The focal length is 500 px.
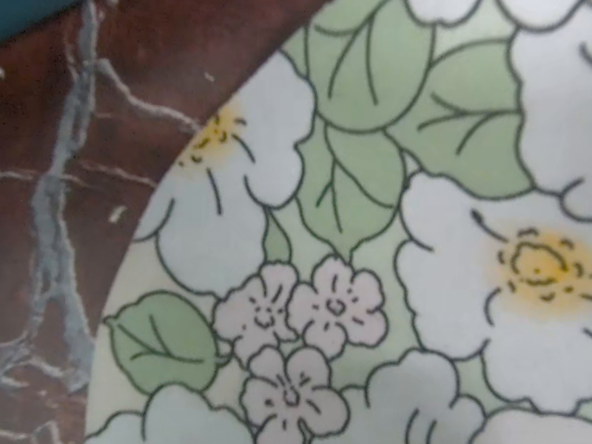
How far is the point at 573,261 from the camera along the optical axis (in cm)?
8.9

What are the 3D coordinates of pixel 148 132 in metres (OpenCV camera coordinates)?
(-0.029, -0.016, 0.100)

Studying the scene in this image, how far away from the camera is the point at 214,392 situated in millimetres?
96

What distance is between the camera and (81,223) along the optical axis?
0.333ft

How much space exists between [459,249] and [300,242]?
3.0 cm

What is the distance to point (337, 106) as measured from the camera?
94mm

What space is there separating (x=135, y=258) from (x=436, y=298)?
0.058 metres

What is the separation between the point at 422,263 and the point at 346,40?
0.135 ft

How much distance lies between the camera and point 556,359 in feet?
0.294

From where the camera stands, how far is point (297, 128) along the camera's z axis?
0.095m

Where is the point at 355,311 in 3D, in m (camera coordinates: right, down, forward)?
(0.011, 0.016, 0.093)

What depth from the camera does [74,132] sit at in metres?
0.102

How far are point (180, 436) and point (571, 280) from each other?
79mm

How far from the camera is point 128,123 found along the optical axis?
101 millimetres

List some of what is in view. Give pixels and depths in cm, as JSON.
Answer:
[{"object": "floral coaster", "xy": [363, 315], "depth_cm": 9.3}]
